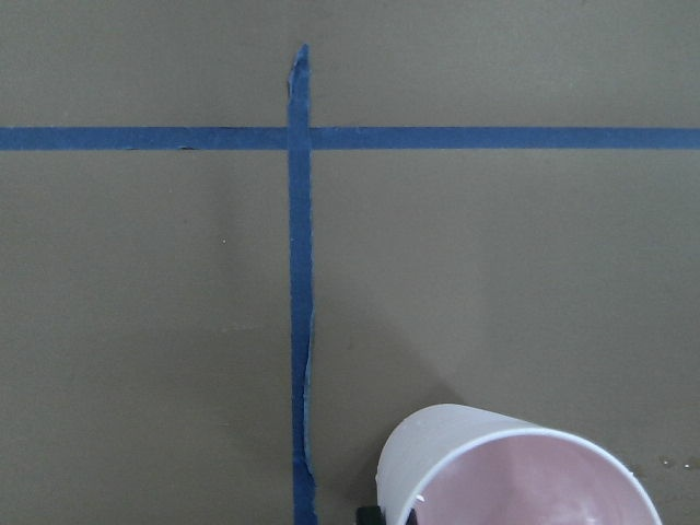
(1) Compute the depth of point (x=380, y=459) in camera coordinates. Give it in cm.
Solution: ~21.3 centimeters
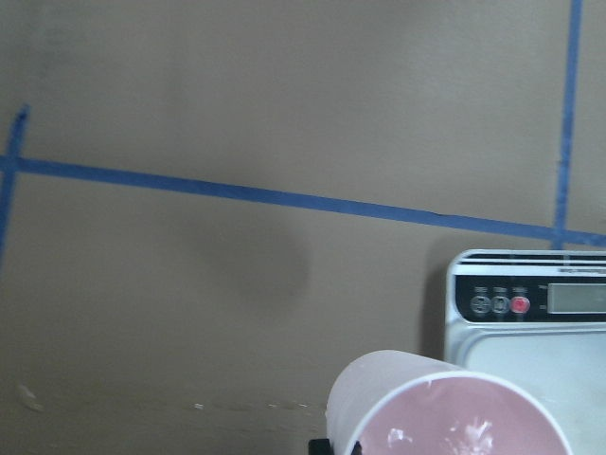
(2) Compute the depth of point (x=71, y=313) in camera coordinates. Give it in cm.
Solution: ~29.8 centimeters
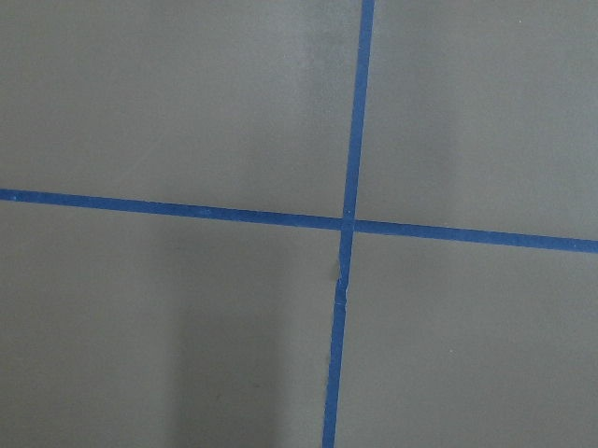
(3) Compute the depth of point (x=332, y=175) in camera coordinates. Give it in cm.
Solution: ~36.0 centimeters
